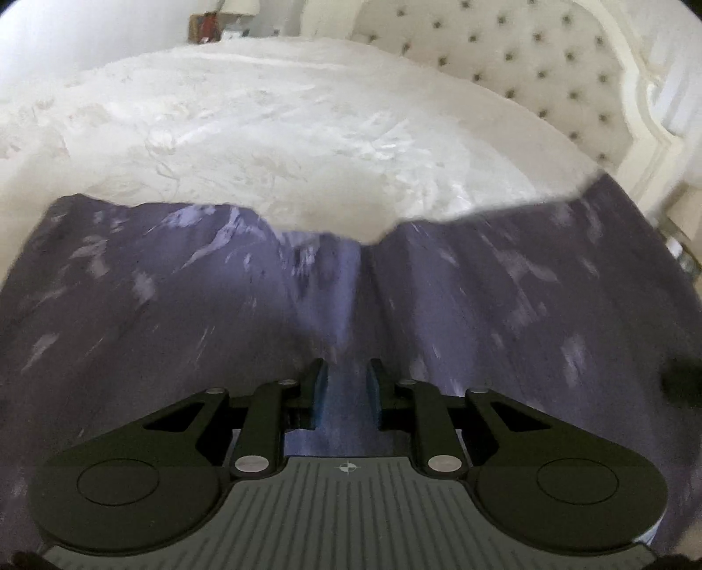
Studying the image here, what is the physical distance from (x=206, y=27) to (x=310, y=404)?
1.792 metres

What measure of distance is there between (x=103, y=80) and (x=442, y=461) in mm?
605

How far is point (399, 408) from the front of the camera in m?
0.096

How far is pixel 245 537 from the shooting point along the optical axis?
4.2 centimetres

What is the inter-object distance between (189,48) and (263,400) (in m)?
0.767

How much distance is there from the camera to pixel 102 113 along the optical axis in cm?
26.4

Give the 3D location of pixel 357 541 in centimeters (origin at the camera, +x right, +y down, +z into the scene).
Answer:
(0.2, 4.1, 4.2)

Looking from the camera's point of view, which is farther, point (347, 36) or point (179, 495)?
point (347, 36)

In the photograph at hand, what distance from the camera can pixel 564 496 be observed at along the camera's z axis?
4.3cm

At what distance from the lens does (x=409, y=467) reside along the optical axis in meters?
0.062

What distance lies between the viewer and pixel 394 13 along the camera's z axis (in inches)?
39.81

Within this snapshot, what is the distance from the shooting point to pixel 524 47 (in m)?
0.855

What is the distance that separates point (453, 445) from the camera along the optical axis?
67 mm

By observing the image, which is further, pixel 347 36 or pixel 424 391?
pixel 347 36

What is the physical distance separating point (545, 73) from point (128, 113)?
52.35 inches

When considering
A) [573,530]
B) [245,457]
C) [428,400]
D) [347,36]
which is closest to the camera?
[573,530]

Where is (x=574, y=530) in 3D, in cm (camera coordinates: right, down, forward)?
(4.0, 4.2, 3.5)

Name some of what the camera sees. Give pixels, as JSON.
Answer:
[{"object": "white bed", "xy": [281, 114]}]
